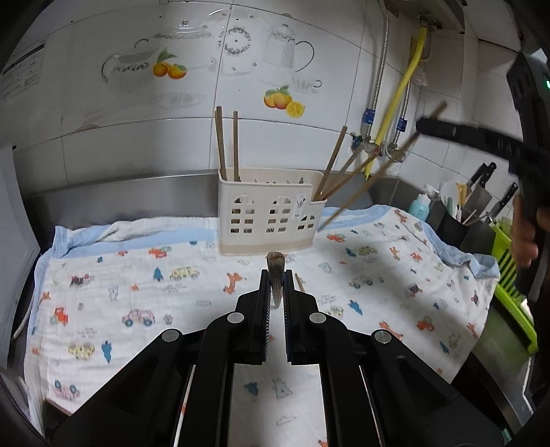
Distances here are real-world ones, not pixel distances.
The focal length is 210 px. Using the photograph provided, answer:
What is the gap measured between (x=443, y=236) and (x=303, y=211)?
0.51 metres

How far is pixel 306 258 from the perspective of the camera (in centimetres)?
40.2

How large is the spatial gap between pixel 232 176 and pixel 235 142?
5.8 cm

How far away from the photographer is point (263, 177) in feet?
1.24

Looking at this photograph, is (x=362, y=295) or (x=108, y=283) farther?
(x=362, y=295)

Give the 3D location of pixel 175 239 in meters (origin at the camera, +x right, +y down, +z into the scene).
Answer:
(-0.199, 0.032, 0.379)

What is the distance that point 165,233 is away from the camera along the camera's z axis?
1.234 ft

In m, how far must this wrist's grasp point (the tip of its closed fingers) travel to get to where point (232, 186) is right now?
0.20

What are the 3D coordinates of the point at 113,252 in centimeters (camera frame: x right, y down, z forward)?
(-30.9, 5.6, 31.0)

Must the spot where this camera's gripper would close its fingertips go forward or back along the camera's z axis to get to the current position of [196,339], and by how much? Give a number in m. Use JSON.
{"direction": "back", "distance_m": 0.059}

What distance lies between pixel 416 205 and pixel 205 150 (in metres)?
0.61

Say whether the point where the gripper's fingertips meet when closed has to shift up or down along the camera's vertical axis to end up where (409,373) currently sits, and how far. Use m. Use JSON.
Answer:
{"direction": "down", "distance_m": 0.016}

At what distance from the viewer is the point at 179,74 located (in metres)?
0.28

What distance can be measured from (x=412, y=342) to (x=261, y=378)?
0.802ft

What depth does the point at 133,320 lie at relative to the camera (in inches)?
8.63

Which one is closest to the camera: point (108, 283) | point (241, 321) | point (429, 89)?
point (241, 321)

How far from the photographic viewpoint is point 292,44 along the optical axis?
1.066ft

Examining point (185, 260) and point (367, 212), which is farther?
point (367, 212)

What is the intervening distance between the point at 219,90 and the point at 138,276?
36.1 cm

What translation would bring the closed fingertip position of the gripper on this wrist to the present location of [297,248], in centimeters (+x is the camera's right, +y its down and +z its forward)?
(4.0, 1.6, 29.1)

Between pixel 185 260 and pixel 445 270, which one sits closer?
pixel 185 260

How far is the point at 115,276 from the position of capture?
26.7 cm

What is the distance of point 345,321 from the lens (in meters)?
0.29

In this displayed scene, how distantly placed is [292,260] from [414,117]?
2.186ft

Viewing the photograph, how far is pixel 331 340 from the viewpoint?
0.216 feet

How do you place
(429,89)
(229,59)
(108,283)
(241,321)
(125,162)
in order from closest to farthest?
(241,321) → (108,283) → (229,59) → (125,162) → (429,89)

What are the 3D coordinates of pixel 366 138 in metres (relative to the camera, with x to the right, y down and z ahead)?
(0.237, -0.222, 0.496)
